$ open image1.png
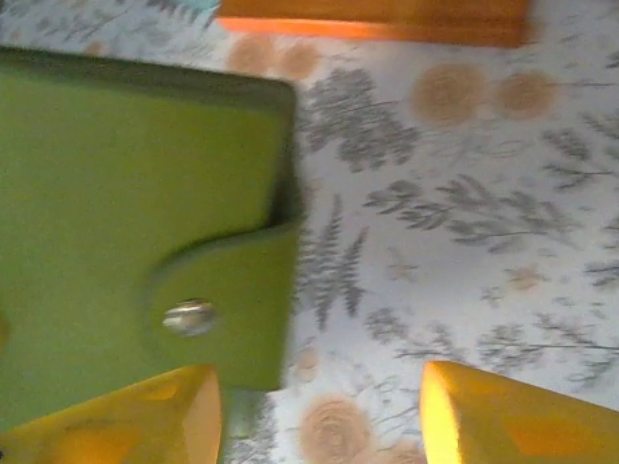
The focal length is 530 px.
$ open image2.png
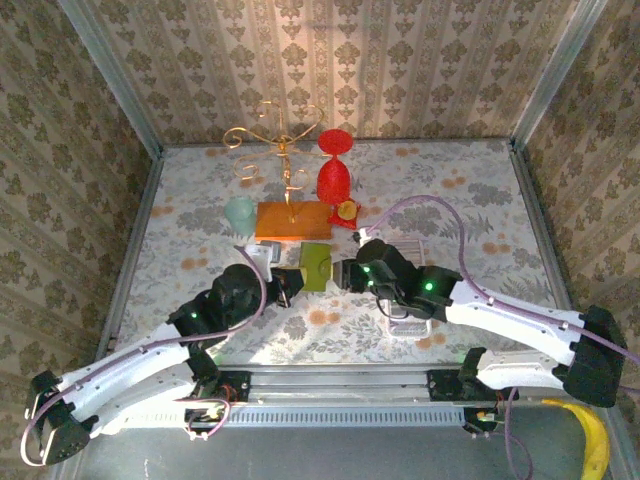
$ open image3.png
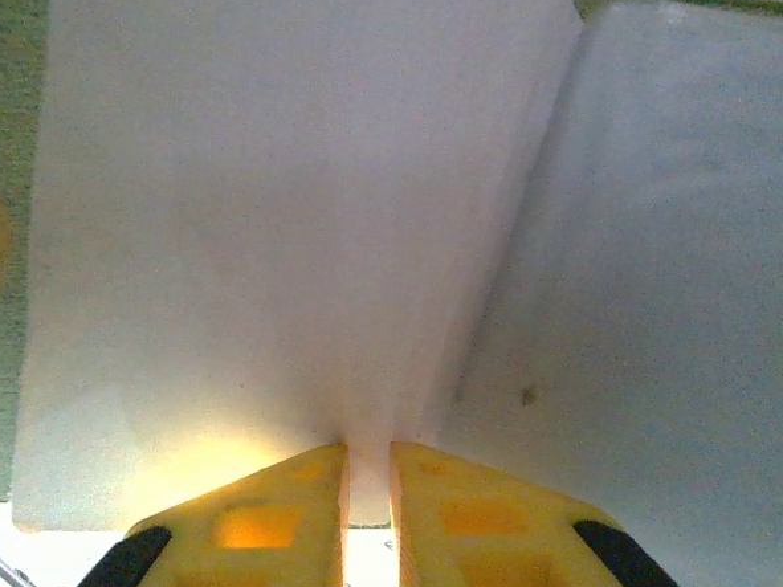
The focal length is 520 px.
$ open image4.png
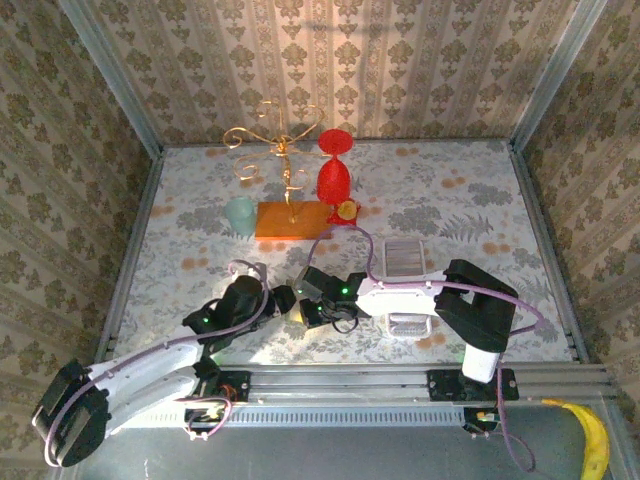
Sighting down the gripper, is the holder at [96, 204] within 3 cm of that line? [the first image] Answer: No.
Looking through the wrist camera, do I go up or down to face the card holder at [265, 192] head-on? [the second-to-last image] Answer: Up.
